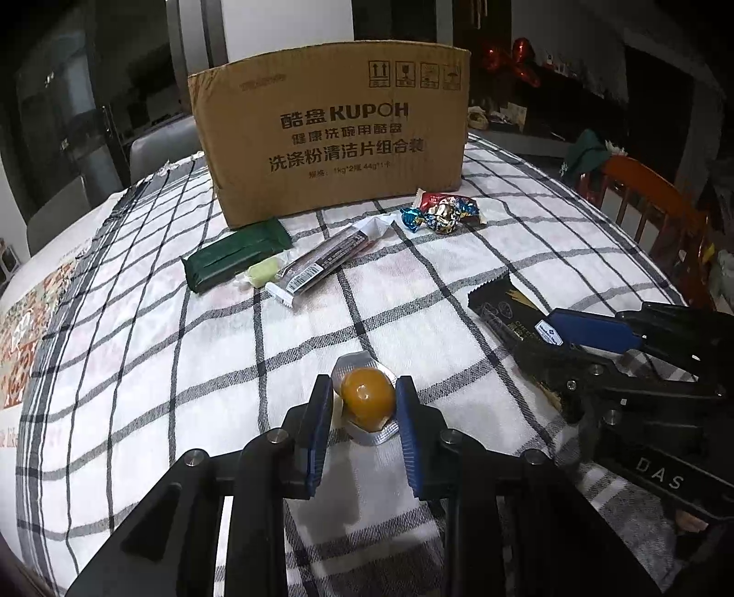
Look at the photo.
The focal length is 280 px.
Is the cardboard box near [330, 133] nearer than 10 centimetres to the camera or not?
nope
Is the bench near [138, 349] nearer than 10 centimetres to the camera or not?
nope
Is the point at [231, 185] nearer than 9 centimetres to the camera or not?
nope
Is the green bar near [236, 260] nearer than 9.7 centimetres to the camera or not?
nope
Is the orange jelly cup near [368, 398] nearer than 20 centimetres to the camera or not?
yep
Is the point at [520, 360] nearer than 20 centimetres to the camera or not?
yep
